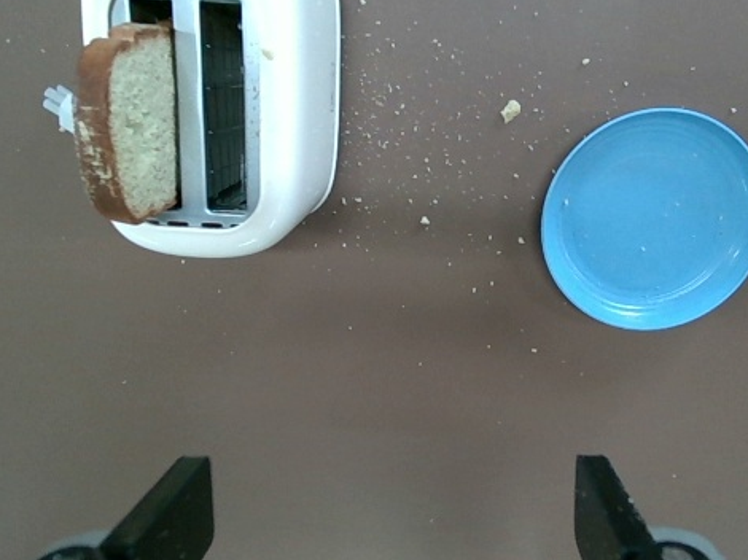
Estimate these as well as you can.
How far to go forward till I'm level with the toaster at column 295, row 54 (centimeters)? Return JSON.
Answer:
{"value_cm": 22.4}
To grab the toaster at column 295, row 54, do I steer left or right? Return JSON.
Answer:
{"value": "left"}
